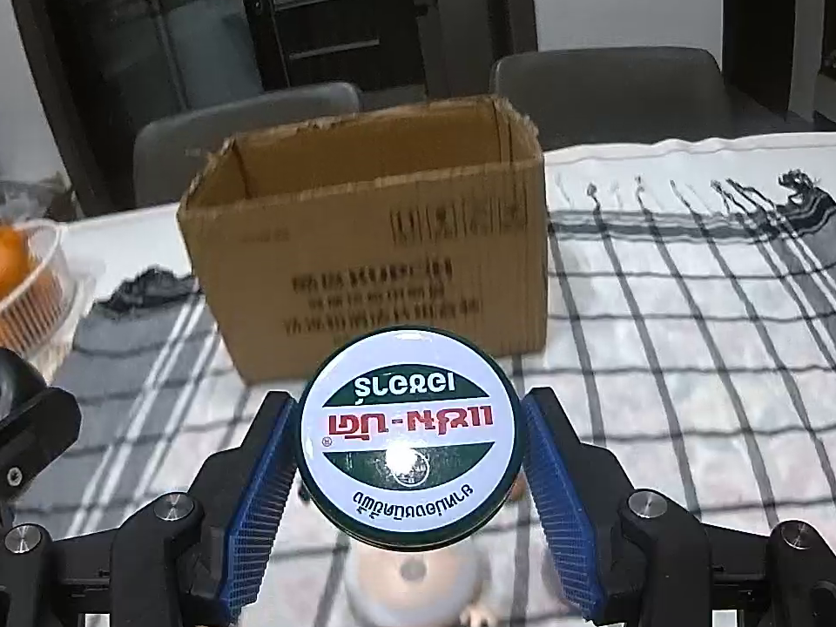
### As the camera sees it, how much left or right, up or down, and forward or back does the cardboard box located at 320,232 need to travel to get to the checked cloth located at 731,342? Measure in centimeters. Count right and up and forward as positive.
[+29.9, -7.8, +3.6]

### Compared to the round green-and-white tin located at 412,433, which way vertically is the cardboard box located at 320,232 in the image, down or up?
up

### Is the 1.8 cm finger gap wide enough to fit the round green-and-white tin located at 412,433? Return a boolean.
false

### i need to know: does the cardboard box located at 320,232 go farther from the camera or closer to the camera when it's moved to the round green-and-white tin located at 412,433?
closer

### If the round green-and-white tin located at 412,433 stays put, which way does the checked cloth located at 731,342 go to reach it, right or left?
left

